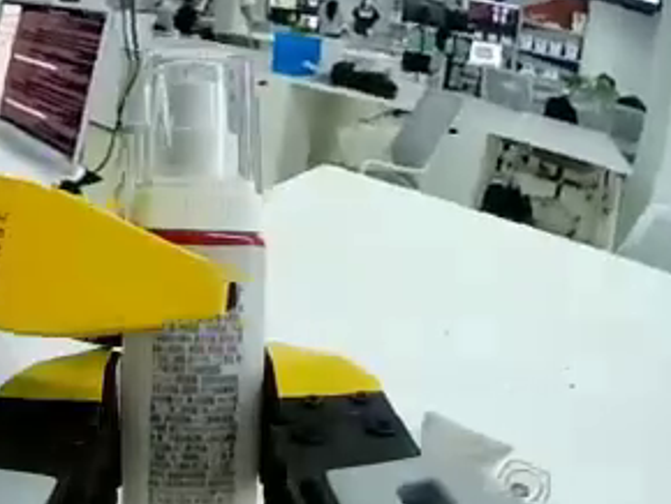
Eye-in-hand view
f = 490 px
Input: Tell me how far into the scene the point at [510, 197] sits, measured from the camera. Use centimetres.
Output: Looking through the camera, the point at [510, 197] is about 343.1 cm away.
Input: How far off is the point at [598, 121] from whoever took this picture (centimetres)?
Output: Along the camera's viewing axis, the point at [598, 121] is 355.9 cm out.
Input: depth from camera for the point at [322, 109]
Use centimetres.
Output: In camera coordinates, the point at [322, 109] has a depth of 306.1 cm.
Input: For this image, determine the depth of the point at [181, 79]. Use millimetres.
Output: Looking through the camera, the point at [181, 79] is about 94 mm away.
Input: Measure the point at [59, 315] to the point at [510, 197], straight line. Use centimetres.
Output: From the point at [59, 315] to the point at [510, 197] it is 363.3 cm.
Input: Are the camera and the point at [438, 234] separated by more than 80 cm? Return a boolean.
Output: True
